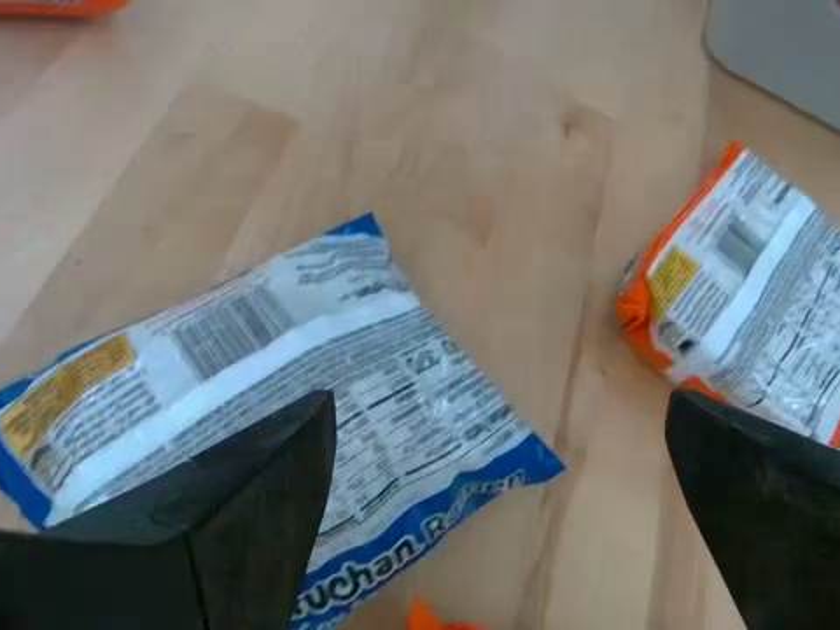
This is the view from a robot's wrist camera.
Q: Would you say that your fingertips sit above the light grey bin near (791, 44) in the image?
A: nope
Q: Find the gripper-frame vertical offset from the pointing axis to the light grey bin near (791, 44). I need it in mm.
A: 91 mm up
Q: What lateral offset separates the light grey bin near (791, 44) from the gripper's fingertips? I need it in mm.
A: 168 mm to the right
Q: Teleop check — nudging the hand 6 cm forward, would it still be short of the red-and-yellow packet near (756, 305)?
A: yep
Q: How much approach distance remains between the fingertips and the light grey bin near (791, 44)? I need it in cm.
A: 23.3 cm
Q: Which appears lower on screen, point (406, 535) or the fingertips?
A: point (406, 535)
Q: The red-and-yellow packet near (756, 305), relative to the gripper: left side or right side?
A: right
